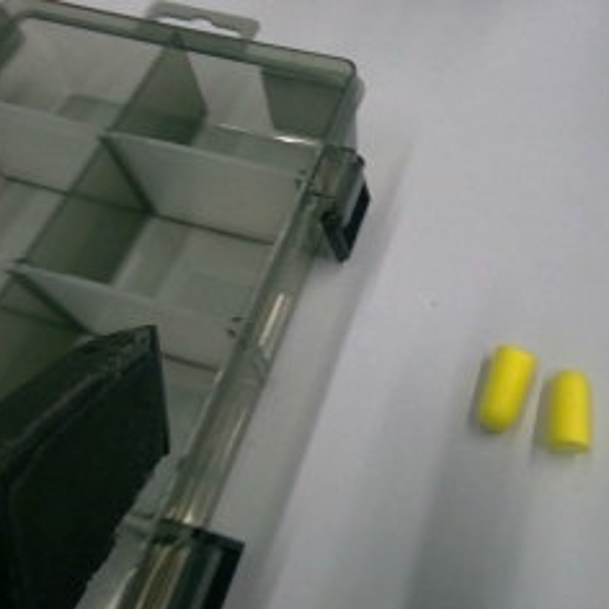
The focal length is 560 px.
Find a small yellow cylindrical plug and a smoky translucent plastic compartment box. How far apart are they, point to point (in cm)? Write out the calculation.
Small yellow cylindrical plug: at (514, 362), depth ~ 17.0 cm
Smoky translucent plastic compartment box: at (99, 161), depth ~ 16.8 cm
Difference across the image ~ 14.0 cm
Depth difference = 17.0 - 16.8 = 0.2 cm
Distance = sqrt(difference across the image**2 + depth difference**2) = sqrt(14.0**2 + 0.2**2) = 14.0 cm
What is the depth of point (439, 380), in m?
0.180
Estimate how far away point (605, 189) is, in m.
0.214
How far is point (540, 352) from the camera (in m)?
0.184
